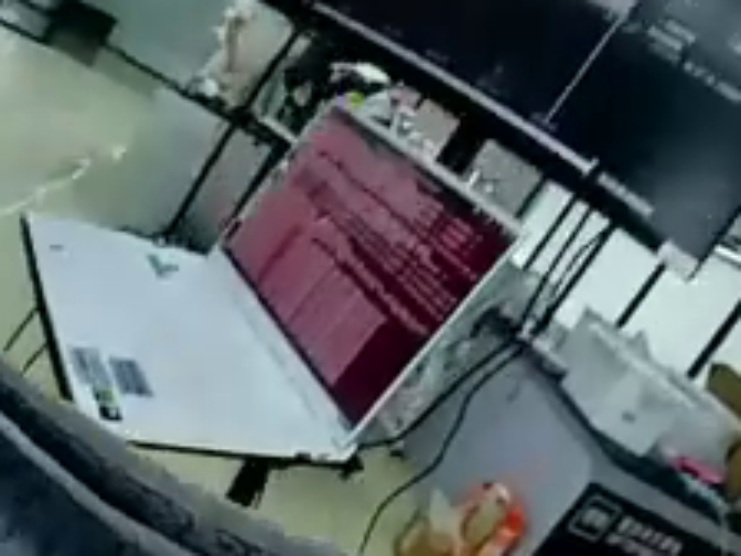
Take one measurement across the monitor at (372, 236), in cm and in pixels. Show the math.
Actual size ≈ 21.1 cm
Endpoints: (293, 339), (429, 164)
Size in the image = √((429 − 293)² + (339 − 164)²) = 222 px
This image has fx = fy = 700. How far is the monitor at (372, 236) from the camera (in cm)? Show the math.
Distance = focal length × actual size ÷ size in the image = 700 × 21.1 ÷ 222 = 66.5 cm
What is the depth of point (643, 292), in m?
4.775
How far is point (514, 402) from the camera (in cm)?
245.3
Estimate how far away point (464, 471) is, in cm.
251.9
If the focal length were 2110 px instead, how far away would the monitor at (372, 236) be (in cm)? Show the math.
Distance = focal length × actual size ÷ size in the image = 2110 × 21.1 ÷ 222 = 200.5 cm
